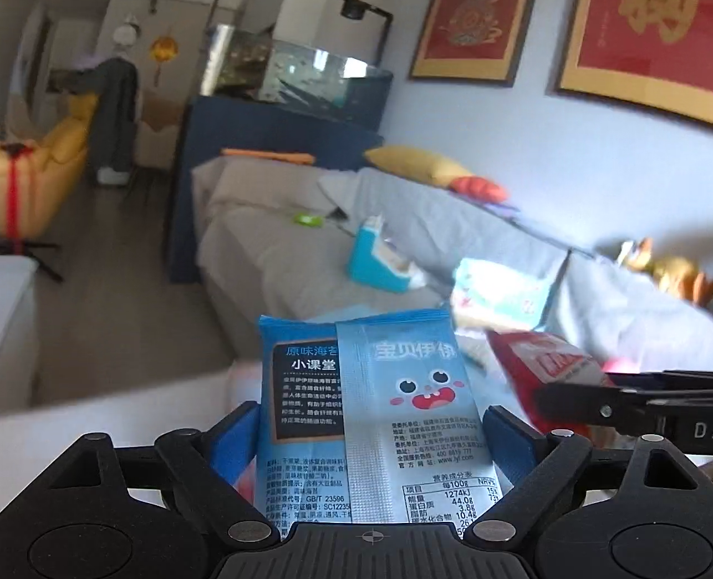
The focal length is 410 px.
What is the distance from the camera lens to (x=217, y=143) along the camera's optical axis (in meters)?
1.691

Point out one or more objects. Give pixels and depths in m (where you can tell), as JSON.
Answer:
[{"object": "grey sofa", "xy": [281, 255], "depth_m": 1.213}, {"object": "fish tank", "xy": [304, 72], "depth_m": 1.943}, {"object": "red packet", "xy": [542, 366]}, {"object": "teal box", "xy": [376, 261], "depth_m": 1.082}, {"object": "blue seaweed snack packet", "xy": [370, 405], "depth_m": 0.140}]

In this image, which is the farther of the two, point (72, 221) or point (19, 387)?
point (72, 221)

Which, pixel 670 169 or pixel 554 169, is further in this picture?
pixel 554 169

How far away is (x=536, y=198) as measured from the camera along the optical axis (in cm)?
135.7

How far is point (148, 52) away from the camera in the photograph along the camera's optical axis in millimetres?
3987

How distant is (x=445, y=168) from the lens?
4.862ft

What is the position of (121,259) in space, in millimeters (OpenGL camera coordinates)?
(-1273, 174, -1987)

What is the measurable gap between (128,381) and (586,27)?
6.586ft

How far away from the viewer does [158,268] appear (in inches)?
79.32

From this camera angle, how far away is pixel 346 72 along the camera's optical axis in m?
2.033

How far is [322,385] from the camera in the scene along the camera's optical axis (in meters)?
0.147

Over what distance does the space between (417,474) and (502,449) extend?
2.8cm

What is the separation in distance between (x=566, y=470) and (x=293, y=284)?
100.6 cm

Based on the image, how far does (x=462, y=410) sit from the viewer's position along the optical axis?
13.9 cm

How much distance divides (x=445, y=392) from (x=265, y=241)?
121.9 cm

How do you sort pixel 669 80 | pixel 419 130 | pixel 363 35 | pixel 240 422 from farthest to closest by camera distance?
pixel 363 35 > pixel 419 130 > pixel 669 80 > pixel 240 422

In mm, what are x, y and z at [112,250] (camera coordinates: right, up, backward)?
(-1390, 235, -2072)
